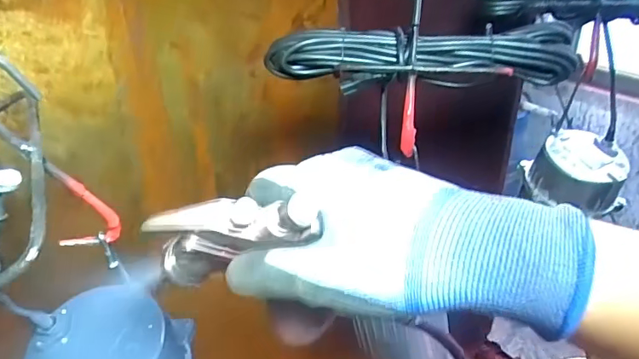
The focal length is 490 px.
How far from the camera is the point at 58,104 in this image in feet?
3.50

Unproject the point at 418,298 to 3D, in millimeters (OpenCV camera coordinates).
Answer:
(44, 52, 217)

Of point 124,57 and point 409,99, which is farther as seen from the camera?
point 124,57

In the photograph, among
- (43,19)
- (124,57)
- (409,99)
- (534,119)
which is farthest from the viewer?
(534,119)

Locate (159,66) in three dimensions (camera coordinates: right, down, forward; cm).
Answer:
(-37.1, -26.3, 114.1)

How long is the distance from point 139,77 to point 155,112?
97 millimetres

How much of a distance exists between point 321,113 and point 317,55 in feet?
2.72

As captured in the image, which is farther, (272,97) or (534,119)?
(534,119)

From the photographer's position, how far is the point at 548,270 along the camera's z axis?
0.681 feet

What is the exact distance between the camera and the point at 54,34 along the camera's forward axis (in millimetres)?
995

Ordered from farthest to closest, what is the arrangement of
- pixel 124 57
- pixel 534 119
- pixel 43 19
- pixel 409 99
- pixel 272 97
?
pixel 534 119, pixel 272 97, pixel 124 57, pixel 43 19, pixel 409 99

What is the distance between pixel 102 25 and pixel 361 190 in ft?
3.26

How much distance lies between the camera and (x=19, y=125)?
1032mm

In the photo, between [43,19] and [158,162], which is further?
[158,162]

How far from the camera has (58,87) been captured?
104.6 centimetres

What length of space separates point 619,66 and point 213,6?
1.98 metres

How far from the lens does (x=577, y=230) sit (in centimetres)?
20.8

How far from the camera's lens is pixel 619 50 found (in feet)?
7.52

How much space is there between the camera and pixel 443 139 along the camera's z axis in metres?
0.98

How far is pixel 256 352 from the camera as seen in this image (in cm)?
118.4

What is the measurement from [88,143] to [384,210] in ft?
3.54

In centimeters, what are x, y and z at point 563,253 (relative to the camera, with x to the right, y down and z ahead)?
(10.1, 3.1, 20.6)

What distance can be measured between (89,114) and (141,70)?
0.502 ft
